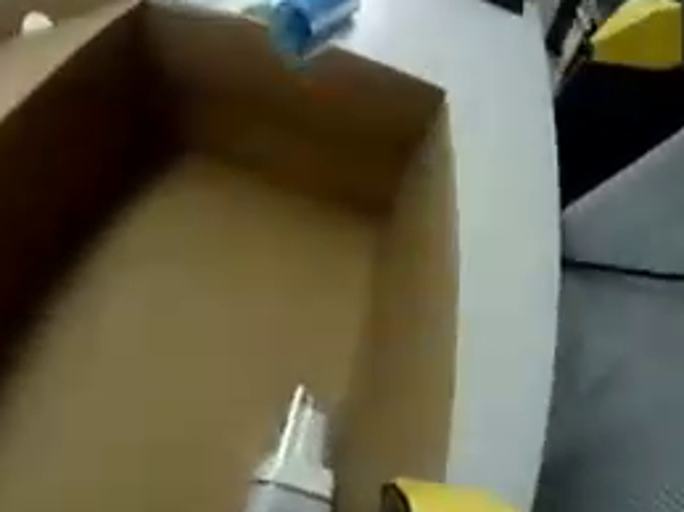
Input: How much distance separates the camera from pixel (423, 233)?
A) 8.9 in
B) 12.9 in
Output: A
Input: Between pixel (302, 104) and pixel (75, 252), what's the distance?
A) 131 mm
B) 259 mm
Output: A
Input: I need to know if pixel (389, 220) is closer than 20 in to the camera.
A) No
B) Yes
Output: B
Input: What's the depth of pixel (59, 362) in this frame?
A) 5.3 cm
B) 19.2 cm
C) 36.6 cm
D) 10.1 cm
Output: B
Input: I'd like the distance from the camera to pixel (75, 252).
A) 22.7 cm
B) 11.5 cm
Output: A
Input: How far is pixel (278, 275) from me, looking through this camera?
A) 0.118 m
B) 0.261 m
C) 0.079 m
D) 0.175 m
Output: B
